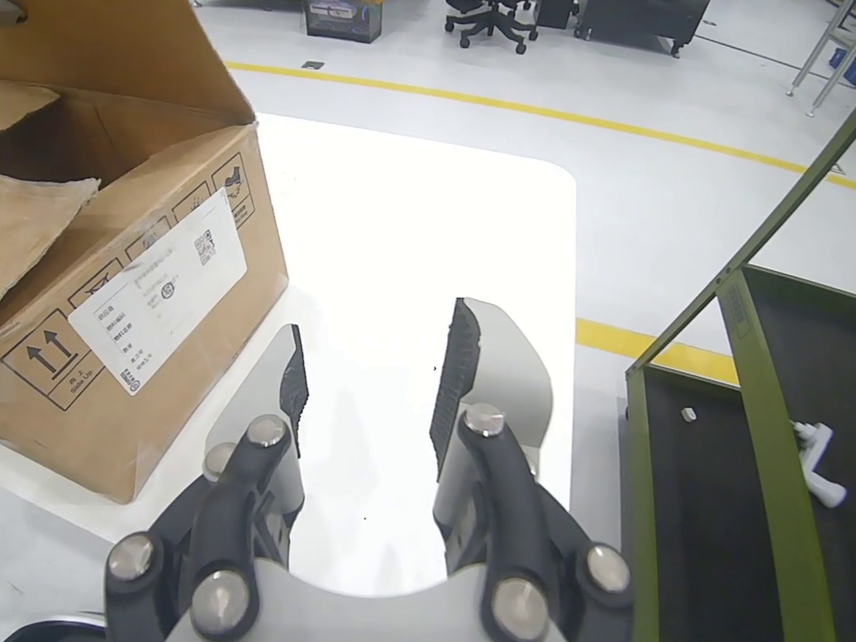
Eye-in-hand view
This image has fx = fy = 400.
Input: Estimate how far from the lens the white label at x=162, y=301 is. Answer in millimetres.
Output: 244 millimetres
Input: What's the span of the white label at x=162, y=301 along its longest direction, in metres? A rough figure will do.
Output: 0.12 metres
